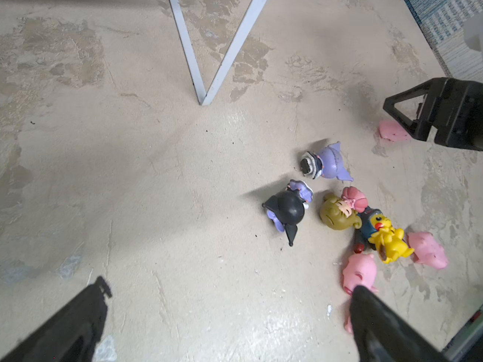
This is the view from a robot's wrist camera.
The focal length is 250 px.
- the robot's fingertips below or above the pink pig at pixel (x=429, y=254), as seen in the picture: below
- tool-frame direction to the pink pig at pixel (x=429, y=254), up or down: down
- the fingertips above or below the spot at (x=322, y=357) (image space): above
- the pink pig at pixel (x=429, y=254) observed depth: 0.328 metres
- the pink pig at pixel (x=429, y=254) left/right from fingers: right by 0.268 metres
